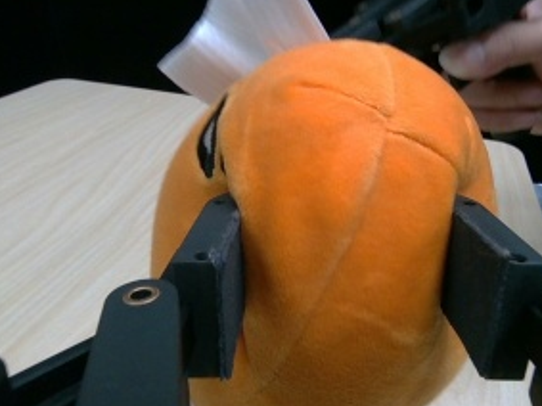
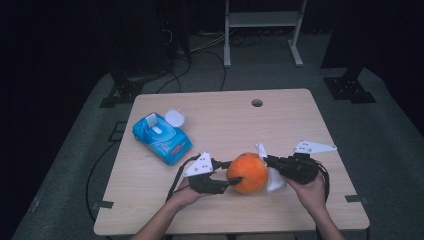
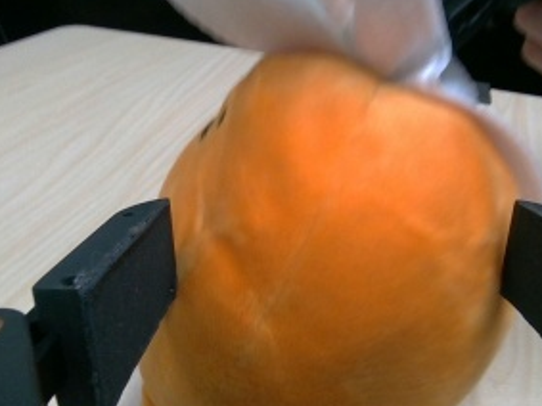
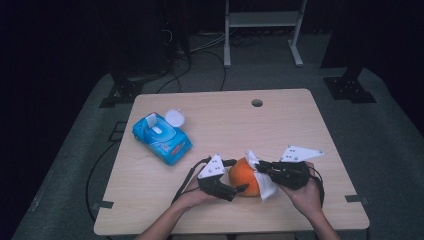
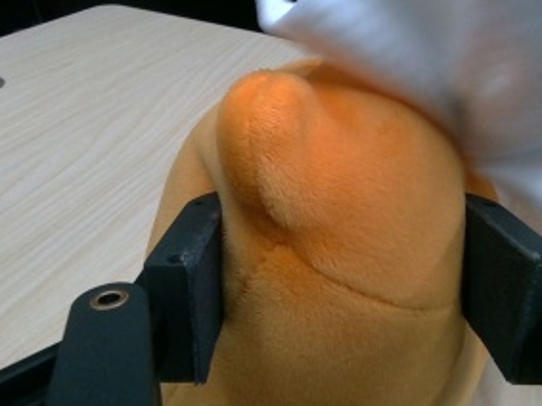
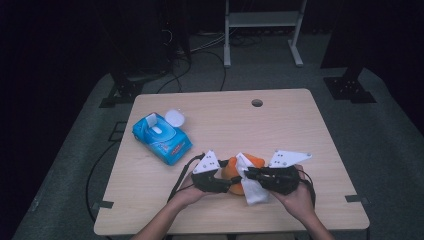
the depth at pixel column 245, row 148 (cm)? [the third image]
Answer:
9.8
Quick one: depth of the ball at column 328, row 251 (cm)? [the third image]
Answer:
7.5
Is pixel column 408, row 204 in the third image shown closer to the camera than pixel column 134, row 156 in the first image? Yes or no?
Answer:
yes
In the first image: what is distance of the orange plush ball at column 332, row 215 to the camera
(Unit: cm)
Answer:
7.9
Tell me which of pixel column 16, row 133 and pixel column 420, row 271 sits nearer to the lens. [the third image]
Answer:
pixel column 420, row 271
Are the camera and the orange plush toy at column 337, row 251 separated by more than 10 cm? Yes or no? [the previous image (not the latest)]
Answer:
no
